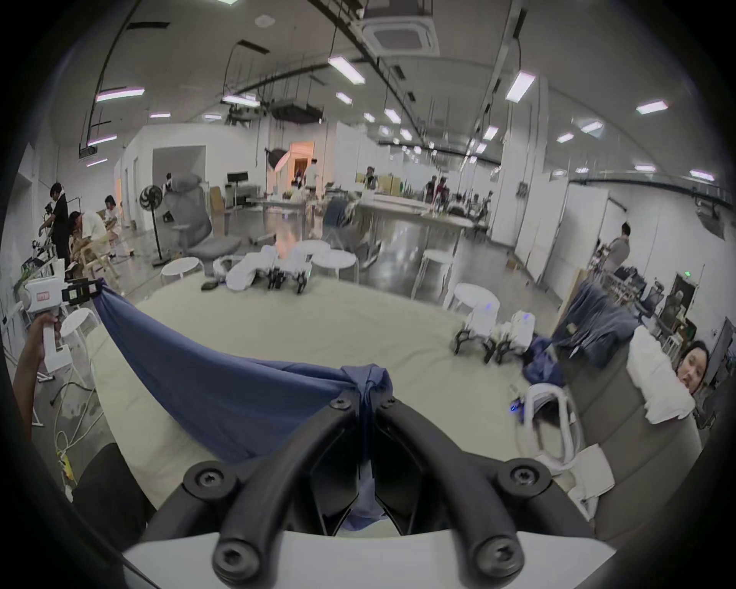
the spot at pixel x=468, y=409 vs the spot at pixel x=294, y=206, which is further away
Answer in a sentence.
Of the spot at pixel x=468, y=409 and the spot at pixel x=294, y=206, the more remote from the camera is the spot at pixel x=294, y=206.

The spot at pixel x=513, y=301 is how far from the camera? A rough figure will do. Answer in a sentence.
The estimated depth of the spot at pixel x=513, y=301 from the camera is 2.3 m.

What's the depth of the spot at pixel x=544, y=401 in this frame? A rough figure will do. Answer in a sentence.
Measured from the camera, the spot at pixel x=544, y=401 is 0.4 m away.

From where this photo was taken, how far away is the spot at pixel x=362, y=194? A rough figure will do. Answer in a sentence.
In camera coordinates, the spot at pixel x=362, y=194 has a depth of 2.7 m.

What is the distance between the camera and the spot at pixel x=465, y=158? A rough figure will do. Answer in a sentence.
By my estimate, the spot at pixel x=465, y=158 is 5.5 m from the camera.

Would you say the spot at pixel x=358, y=199 sits under 5.6 m away from the camera? Return a boolean.
true

In the actual world, the spot at pixel x=294, y=206 is how far from the spot at pixel x=468, y=409? A rough figure will do. Answer in a sentence.
The spot at pixel x=468, y=409 lies at a distance from the spot at pixel x=294, y=206 of about 2.7 m.

